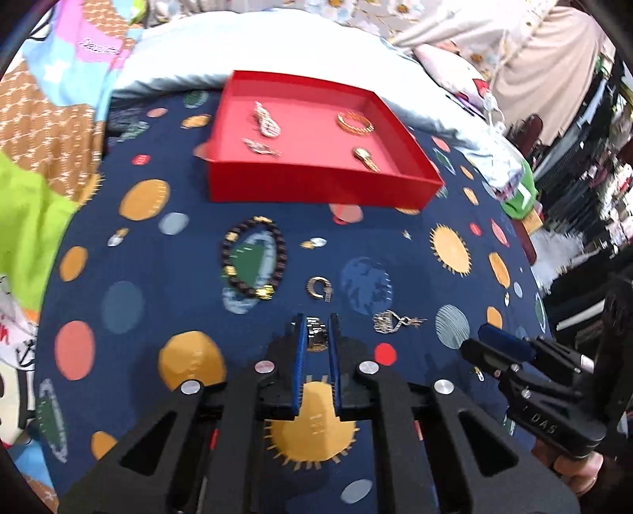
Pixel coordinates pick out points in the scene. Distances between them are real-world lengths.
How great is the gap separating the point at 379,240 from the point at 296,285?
98 millimetres

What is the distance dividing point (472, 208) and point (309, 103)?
31.6cm

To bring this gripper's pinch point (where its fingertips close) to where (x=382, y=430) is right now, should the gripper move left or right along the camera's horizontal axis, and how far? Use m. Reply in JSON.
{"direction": "right", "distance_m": 0.017}

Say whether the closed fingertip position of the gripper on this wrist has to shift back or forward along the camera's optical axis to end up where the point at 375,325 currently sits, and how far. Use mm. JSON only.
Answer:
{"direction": "forward", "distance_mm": 60}

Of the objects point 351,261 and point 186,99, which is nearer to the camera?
point 351,261

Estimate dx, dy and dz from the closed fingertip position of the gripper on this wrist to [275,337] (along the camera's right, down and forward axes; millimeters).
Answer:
(-29, 22, 34)

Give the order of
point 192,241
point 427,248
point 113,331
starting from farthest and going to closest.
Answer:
point 427,248
point 192,241
point 113,331

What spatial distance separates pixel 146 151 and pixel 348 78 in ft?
1.262

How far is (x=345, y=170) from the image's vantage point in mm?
200

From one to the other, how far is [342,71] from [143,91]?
389mm

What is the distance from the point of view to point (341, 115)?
0.336m

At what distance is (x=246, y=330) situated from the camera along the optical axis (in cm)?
16.1

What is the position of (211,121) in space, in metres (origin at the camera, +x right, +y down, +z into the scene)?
(-0.140, -0.181, 0.266)

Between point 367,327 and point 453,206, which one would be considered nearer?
point 367,327

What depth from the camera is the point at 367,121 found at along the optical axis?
35.0cm

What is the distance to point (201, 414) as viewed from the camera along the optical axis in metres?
0.056

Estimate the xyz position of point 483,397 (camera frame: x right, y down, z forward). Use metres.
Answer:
(0.174, 0.147, 0.178)

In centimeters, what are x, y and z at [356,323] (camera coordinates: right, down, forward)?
(3.1, 5.2, 18.8)

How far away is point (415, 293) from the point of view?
21.7 cm

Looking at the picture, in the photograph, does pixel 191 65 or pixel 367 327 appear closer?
pixel 367 327

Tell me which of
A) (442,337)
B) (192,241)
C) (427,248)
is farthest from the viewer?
(427,248)

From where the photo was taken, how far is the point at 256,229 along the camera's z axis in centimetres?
20.4

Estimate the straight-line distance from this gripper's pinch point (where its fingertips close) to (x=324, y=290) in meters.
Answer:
0.064

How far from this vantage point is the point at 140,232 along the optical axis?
0.170m

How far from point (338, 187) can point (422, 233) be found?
0.378ft

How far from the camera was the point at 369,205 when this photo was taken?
254 millimetres
